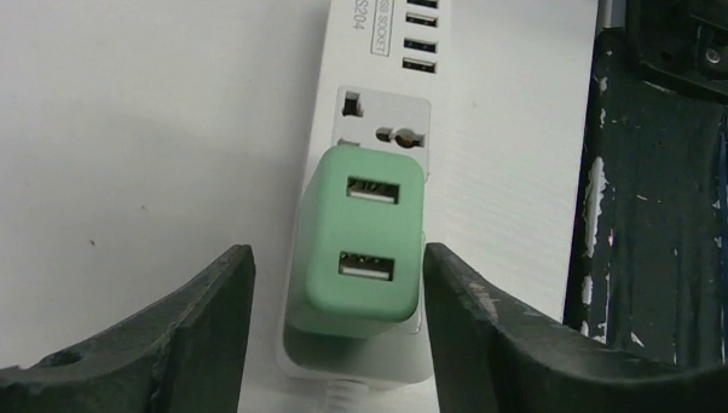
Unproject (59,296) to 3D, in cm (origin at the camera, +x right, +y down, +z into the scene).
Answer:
(-10.1, 3.0, 16.9)

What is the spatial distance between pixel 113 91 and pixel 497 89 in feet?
0.53

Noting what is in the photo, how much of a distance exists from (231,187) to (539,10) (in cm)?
17.6

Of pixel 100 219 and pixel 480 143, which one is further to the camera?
pixel 480 143

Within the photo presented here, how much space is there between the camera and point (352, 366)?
0.15 m

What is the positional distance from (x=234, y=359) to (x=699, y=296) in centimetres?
19.3

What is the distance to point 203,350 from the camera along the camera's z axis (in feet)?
0.30

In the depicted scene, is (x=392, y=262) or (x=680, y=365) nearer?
(x=392, y=262)

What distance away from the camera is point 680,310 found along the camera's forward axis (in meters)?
0.21

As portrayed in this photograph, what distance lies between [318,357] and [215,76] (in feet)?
0.40

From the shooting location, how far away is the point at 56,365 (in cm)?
6.9

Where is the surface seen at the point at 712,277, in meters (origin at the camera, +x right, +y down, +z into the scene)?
(0.144, 0.029, 0.220)

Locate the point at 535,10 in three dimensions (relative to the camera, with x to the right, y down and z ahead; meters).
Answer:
(0.085, -0.097, 0.258)

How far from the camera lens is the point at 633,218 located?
0.22m

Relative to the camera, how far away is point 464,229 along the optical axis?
0.21 m

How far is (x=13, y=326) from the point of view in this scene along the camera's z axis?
0.16m

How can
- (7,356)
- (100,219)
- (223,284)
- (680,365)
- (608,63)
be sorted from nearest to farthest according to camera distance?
(223,284)
(7,356)
(100,219)
(680,365)
(608,63)

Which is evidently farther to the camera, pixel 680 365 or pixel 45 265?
pixel 680 365

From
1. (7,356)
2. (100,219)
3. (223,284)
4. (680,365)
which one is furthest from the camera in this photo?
(680,365)

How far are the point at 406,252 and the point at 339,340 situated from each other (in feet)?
0.15

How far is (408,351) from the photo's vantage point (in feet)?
0.51

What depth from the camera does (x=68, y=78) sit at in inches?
7.75

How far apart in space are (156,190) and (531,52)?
17.9 cm
